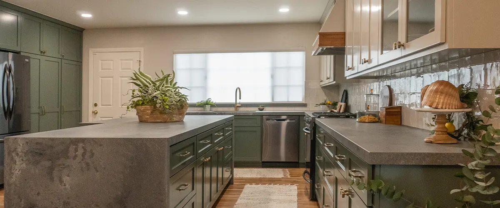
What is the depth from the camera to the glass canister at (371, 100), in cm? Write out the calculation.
Edges: (372, 92), (372, 110)
True span across the line of sight ≈ 18.3 cm
Span in the image = 110 - 92 = 18 px
Focal length ≈ 340 px
Depth = focal length * true span / span in the image = 340 * 18.3 / 18 = 345.7 cm
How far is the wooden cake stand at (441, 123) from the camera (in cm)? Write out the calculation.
Edges: (414, 109), (471, 110)
True span across the line of sight ≈ 24.8 cm
Span in the image = sqrt((471 - 414)^2 + (110 - 109)^2) = 57 px
Depth = focal length * true span / span in the image = 340 * 24.8 / 57 = 147.9 cm
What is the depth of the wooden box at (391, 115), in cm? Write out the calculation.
Edges: (379, 115), (401, 115)
True span across the line of sight ≈ 17.0 cm
Span in the image = 401 - 379 = 22 px
Depth = focal length * true span / span in the image = 340 * 17.0 / 22 = 262.7 cm
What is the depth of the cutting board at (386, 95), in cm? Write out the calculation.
Edges: (385, 85), (385, 106)
True span across the line of sight ≈ 18.8 cm
Span in the image = 106 - 85 = 21 px
Depth = focal length * true span / span in the image = 340 * 18.8 / 21 = 304.4 cm
